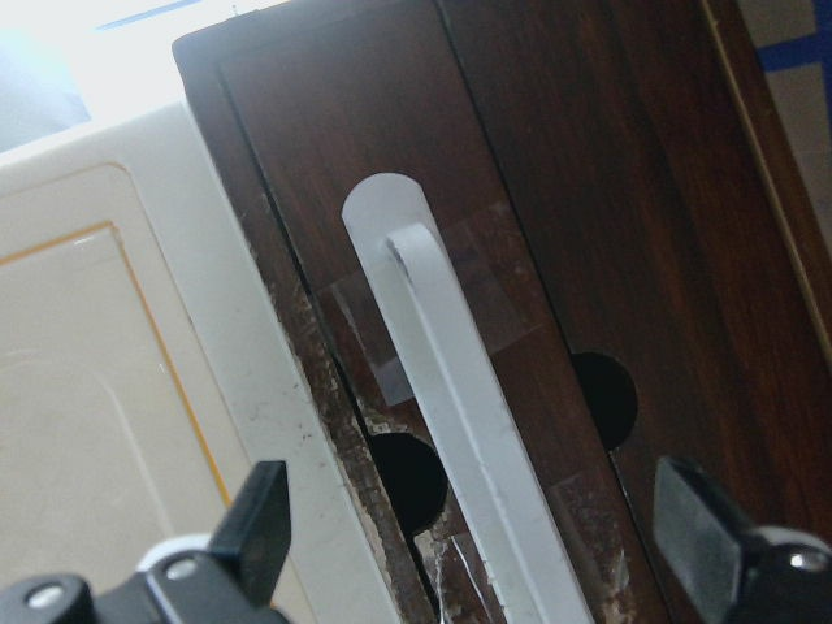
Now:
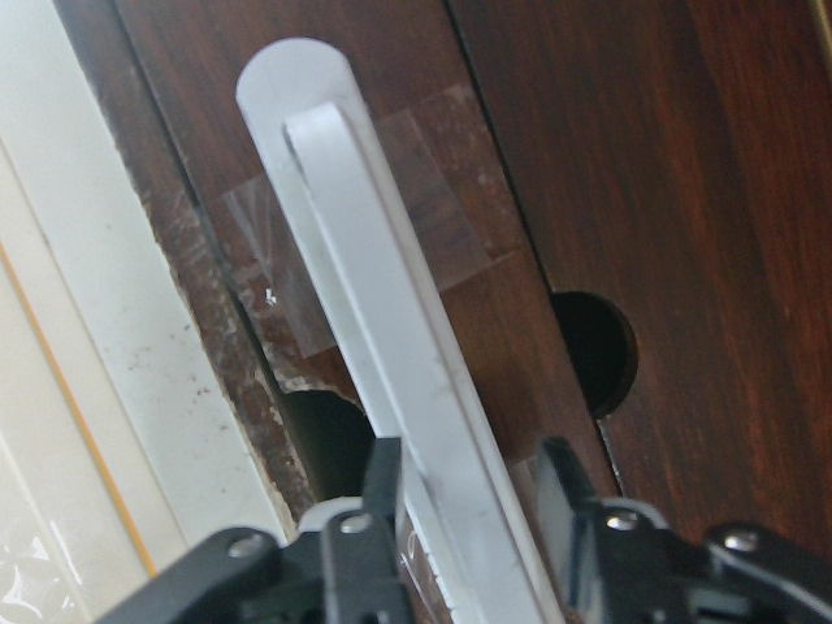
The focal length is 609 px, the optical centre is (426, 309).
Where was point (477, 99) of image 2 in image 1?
[513, 212]
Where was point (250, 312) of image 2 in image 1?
[347, 373]
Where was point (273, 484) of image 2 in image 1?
[364, 508]
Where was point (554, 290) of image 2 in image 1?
[573, 352]
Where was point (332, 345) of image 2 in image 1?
[410, 396]
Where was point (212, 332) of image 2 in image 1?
[319, 389]
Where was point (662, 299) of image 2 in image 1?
[653, 357]
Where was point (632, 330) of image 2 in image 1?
[632, 381]
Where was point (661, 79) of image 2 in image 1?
[645, 196]
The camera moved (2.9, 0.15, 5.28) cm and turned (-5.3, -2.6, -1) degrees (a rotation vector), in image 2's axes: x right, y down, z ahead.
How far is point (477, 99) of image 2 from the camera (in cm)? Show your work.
Match in image 1: (513, 212)
Lens distortion: small
With the camera's turn undone = (513, 212) rotated by (5.3, 2.6, 1) degrees = (546, 154)
Shift in x = 546 - 477 = 69 px
Pixels from centre = 546 - 426 = 120 px
Depth = (focal length * move right - pixels from centre * move ahead) / shift = (609 * 2.9 - 120 * 5.28) / 69 = (1766.1 - 633.6) / 69 = 1132.5 / 69 = 16.4 cm
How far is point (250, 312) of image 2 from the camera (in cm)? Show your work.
Match in image 1: (347, 373)
Lens distortion: small
With the camera's turn undone = (347, 373) rotated by (5.3, 2.6, 1) degrees = (375, 315)
Shift in x = 375 - 250 = 125 px
Pixels from centre = 375 - 426 = -51 px
Depth = (focal length * move right - pixels from centre * move ahead) / shift = (609 * 2.9 - (-51) * 5.28) / 125 = (1766.1 - (-269.28)) / 125 = 2035.38 / 125 = 16.3 cm
